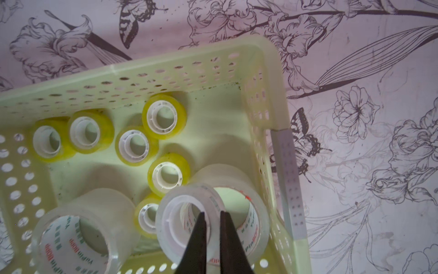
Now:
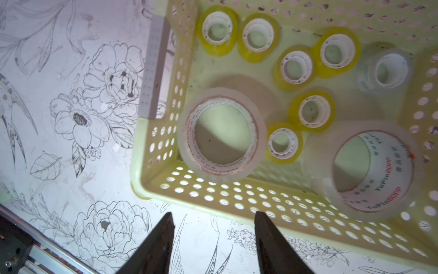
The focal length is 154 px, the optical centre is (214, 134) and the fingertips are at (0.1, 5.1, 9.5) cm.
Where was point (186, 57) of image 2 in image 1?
[30, 180]
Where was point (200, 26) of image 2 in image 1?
[32, 147]
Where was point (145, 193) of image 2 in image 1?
out of view
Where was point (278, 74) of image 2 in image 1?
[122, 157]
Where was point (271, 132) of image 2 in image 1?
[139, 212]
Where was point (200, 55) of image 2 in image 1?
[54, 163]
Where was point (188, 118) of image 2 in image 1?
[40, 248]
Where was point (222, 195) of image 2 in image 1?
out of view
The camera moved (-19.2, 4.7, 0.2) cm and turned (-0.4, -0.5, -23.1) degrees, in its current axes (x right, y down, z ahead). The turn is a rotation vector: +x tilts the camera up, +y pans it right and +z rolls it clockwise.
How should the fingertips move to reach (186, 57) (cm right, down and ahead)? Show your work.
Same point in image 1: (30, 180)
Lens distortion: small
Corrected for the turn = (30, 180) rotated by (0.4, 0.5, 23.1) degrees = (30, 104)
Shift in x = 30 - 186 = -156 px
Pixels from centre = 30 - 214 = -184 px
Depth = (focal length * move right - pixels from centre * move ahead) / shift = (154 * (-19.2) - (-184) * 0.2) / (-156) = (-2956.8 - (-36.8)) / (-156) = -2920 / (-156) = 18.7 cm
Right of the camera ≈ -3.4 cm
Down from the camera ≈ -8.7 cm
Offset = (right, down, depth) - fingertips = (-3.4, -8.7, 18.7) - (0.1, 5.1, 9.5) = (-3.5, -13.8, 9.2) cm
Would closing now pinch that exact spot? no
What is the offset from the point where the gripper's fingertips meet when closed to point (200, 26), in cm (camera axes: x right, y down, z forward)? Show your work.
Same point in image 1: (32, 147)
Lens distortion: small
Corrected for the turn = (32, 147) rotated by (0.4, 0.5, 23.1) degrees = (45, 74)
Shift in x = 45 - 200 = -155 px
Pixels from centre = 45 - 214 = -169 px
Depth = (focal length * move right - pixels from centre * move ahead) / shift = (154 * (-19.2) - (-169) * 0.2) / (-155) = (-2956.8 - (-33.8)) / (-155) = -2923 / (-155) = 18.9 cm
Right of the camera ≈ -1.8 cm
Down from the camera ≈ -12.3 cm
Offset = (right, down, depth) - fingertips = (-1.8, -12.3, 18.9) - (0.1, 5.1, 9.5) = (-1.9, -17.4, 9.4) cm
Would closing now pinch that exact spot? no
